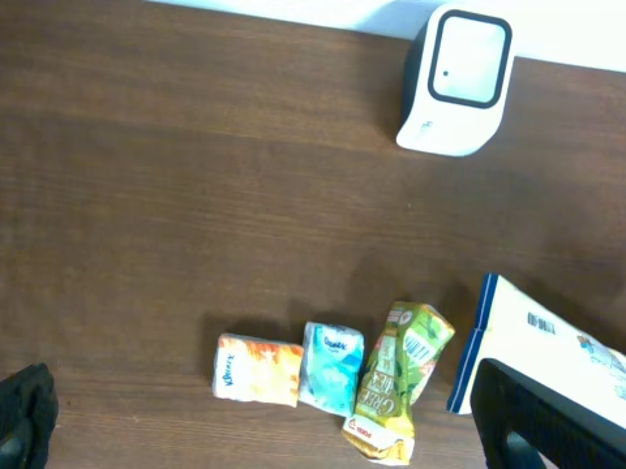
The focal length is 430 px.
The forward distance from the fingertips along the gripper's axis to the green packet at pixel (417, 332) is 21.5 cm.
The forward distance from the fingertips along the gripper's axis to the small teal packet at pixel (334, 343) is 22.4 cm.
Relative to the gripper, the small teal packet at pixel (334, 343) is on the right.
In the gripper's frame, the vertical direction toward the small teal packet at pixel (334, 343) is down.
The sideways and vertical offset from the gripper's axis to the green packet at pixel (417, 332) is 12.7 cm to the right and 16.0 cm down.
